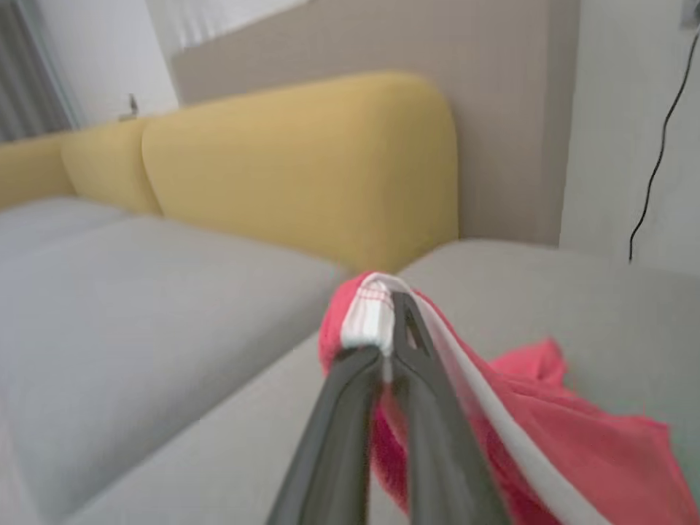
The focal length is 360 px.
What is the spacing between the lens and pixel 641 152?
79.9 cm

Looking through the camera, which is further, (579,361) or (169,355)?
(169,355)

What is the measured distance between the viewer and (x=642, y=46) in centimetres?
72.5

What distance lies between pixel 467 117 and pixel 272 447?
78.1 cm

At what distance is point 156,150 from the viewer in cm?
128.5

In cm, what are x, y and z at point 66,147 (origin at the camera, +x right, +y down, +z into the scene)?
(-154.7, -62.9, 207.6)

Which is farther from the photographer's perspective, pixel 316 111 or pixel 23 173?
pixel 23 173

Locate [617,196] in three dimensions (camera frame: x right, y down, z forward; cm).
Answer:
(70.4, -17.7, 87.0)

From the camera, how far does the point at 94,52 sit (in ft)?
6.706

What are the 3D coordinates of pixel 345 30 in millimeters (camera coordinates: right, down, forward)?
(-9, -603, 945)

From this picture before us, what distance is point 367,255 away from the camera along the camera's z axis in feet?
2.495

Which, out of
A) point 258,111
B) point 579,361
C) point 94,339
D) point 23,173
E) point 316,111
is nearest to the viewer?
point 579,361

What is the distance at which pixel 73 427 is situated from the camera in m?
0.459

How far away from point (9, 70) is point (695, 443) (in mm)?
3919

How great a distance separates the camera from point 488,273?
21.30 inches

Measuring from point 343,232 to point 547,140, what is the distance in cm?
48.6

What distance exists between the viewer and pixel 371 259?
0.760 m

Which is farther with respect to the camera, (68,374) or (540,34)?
(540,34)

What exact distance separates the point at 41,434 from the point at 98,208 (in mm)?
1408

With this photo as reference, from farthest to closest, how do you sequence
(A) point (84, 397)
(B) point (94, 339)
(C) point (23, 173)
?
(C) point (23, 173) → (B) point (94, 339) → (A) point (84, 397)

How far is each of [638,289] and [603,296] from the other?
0.057 meters

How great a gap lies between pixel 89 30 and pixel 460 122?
2.174 metres

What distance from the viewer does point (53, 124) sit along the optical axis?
9.516 feet
